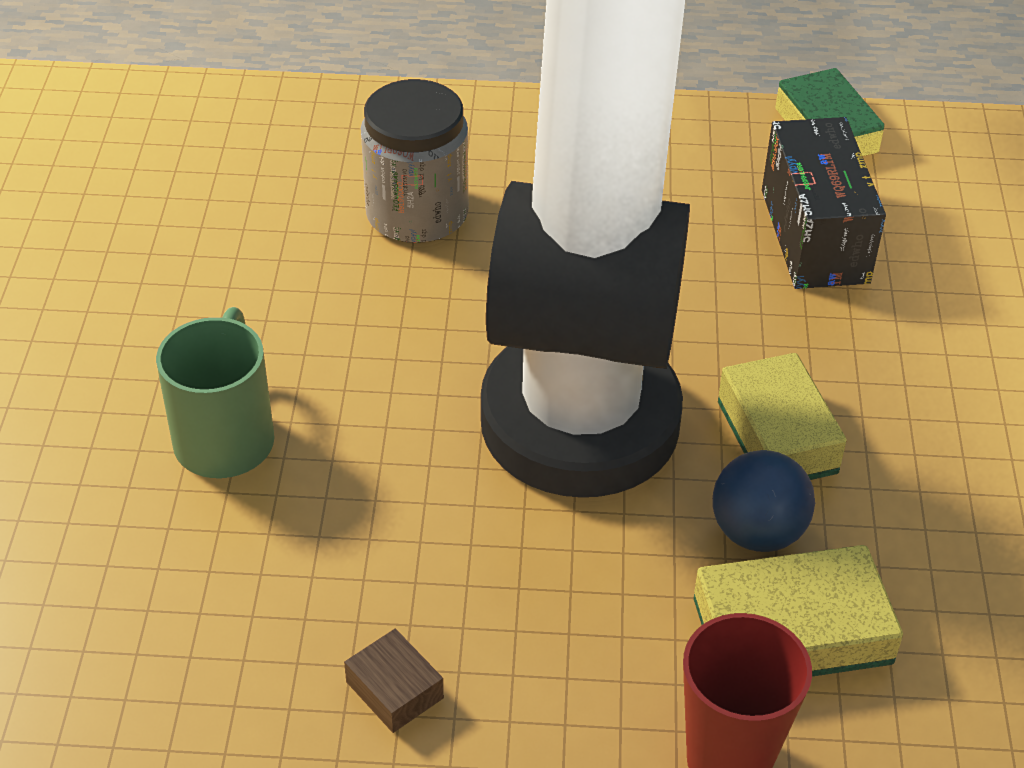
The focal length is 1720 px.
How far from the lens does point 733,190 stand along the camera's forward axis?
1398 millimetres

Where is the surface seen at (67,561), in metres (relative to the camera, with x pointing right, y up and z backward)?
(-0.291, -0.116, -1.126)

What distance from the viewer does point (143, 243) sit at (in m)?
1.343

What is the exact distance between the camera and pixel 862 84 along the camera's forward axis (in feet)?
8.219

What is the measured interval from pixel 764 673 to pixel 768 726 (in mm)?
65

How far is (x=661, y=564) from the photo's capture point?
3.710ft

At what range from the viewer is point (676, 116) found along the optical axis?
1.465 m

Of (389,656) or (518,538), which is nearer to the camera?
(389,656)

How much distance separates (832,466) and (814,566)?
4.29 inches

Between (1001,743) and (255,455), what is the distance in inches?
20.47

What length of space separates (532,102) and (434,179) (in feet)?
0.695

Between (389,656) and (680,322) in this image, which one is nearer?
(389,656)

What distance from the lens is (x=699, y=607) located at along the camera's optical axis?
109.6 cm

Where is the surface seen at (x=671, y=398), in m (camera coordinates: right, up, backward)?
(0.110, -0.010, -1.187)

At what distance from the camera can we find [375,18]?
8.544 ft

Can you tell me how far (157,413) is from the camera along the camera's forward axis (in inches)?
47.96
